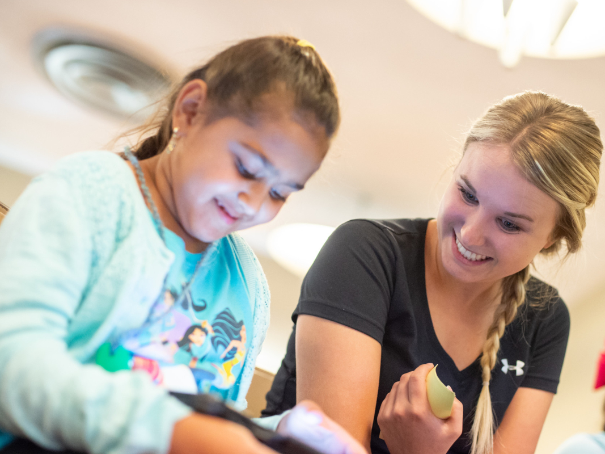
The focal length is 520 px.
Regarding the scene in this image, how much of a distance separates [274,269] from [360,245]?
335cm

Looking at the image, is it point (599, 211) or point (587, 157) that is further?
point (599, 211)

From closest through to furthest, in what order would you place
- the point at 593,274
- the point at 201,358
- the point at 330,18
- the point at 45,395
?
the point at 45,395
the point at 201,358
the point at 330,18
the point at 593,274

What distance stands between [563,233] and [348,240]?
45cm

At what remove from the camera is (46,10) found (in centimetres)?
214

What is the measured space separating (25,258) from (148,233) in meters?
0.15

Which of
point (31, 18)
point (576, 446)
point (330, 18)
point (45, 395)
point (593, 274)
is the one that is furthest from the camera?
point (593, 274)

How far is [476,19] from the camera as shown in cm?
137

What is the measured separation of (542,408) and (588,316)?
7.55 ft

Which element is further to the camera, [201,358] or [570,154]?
[570,154]

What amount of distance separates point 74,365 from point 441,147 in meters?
2.15

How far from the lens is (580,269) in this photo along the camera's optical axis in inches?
107

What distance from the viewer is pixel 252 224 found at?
696mm

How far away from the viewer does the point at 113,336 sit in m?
0.58

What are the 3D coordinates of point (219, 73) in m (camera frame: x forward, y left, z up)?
(0.71, 0.11, 0.21)

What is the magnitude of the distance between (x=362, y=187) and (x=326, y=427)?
239 centimetres

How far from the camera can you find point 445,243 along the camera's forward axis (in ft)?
3.21

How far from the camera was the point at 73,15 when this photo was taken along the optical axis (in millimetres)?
2134

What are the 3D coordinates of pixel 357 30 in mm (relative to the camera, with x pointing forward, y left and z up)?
(1836, -195, 695)

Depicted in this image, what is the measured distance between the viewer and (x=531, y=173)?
0.89m

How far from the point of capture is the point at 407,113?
2.20 meters

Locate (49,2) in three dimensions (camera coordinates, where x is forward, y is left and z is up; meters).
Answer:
(2.10, 1.01, 0.90)

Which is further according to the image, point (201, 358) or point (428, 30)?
point (428, 30)
